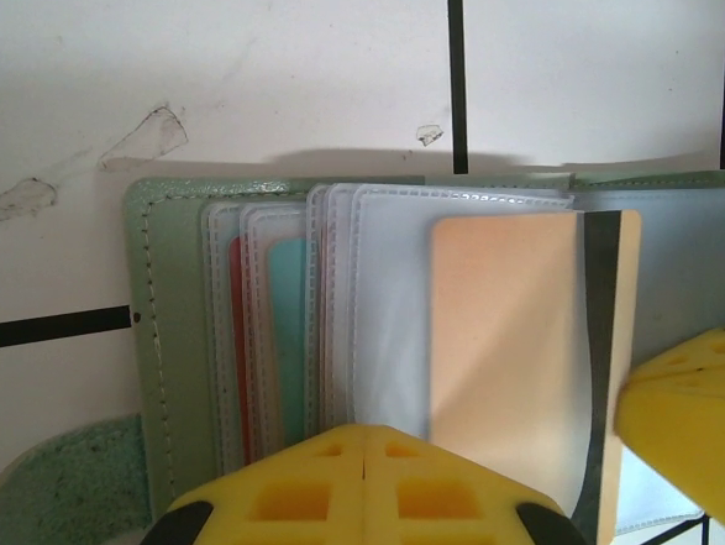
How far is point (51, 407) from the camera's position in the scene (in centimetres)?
8.0

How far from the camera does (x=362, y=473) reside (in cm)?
7.2

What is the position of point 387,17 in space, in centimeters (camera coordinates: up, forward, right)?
(5.1, 9.8, 0.5)

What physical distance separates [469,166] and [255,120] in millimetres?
49

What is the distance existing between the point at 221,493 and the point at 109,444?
31 millimetres

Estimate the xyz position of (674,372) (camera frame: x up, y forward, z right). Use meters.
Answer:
(-0.023, 0.112, 0.072)

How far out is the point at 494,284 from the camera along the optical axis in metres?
0.095

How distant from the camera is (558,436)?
10.8 centimetres

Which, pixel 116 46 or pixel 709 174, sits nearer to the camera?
pixel 116 46

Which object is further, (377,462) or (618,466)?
(618,466)

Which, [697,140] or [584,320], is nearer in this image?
[584,320]

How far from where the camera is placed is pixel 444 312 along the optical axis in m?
0.092

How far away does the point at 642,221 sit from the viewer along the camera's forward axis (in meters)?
0.115

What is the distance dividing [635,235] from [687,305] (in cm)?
3.8

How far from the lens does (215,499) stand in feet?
0.213

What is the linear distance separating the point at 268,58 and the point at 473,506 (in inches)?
3.20

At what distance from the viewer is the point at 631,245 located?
0.105 meters
